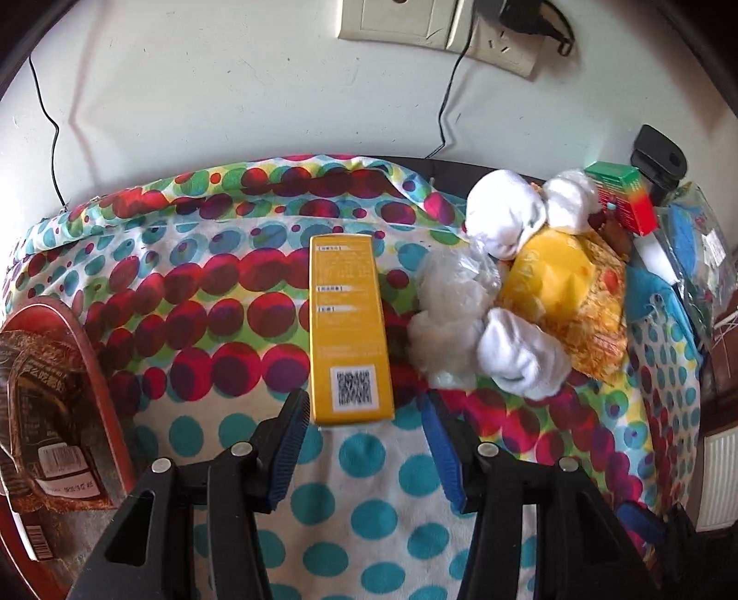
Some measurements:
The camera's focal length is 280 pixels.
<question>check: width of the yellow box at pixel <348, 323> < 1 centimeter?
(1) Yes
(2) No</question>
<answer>2</answer>
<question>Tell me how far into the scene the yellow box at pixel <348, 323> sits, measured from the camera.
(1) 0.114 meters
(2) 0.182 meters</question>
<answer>1</answer>
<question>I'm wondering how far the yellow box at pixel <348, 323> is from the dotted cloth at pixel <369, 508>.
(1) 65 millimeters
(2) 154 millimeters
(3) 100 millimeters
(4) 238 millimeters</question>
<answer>3</answer>
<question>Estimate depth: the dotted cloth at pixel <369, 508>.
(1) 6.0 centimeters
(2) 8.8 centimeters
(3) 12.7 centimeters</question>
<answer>3</answer>
